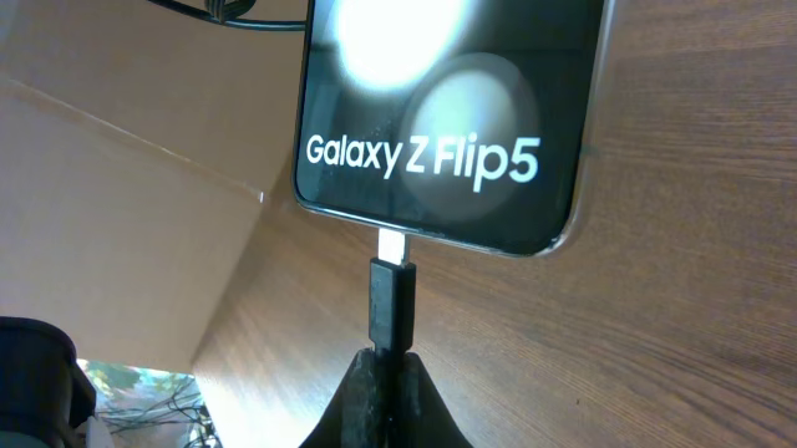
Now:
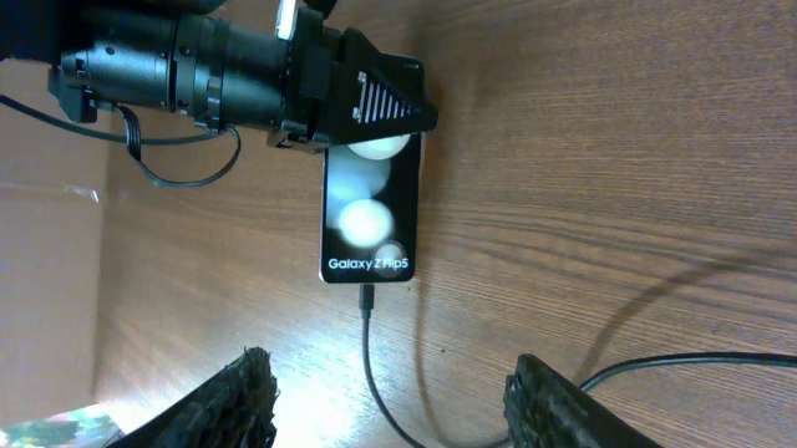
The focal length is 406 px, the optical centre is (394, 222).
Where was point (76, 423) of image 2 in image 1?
[138, 375]
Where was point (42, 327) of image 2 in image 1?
[181, 292]
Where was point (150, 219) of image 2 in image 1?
[304, 234]
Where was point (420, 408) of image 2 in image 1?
out of view
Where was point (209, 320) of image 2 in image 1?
[336, 346]
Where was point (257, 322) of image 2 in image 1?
hidden
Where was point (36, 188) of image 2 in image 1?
[225, 177]
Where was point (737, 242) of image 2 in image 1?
out of view
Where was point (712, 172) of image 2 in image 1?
out of view
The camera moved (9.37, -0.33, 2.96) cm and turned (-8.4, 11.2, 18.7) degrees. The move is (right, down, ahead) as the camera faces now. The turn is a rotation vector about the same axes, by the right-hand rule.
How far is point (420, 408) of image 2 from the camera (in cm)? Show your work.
Same point in image 1: out of view, so can't triangulate
Estimated depth ≈ 30.1 cm
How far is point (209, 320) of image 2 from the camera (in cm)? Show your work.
Same point in image 1: (336, 346)
Lens distortion: small
Without the rotation = (336, 346) rotated by (8.4, -11.2, -18.7) degrees = (291, 312)
Shift in x = 291 - 209 = 82 px
Pixels from centre = 291 - 394 = -103 px
Depth = (focal length · move right - pixels from centre · move ahead) / shift = (406 · 9.37 - (-103) · 2.96) / 82 = (3804.22 - (-304.88)) / 82 = 4109.1 / 82 = 50.1 cm
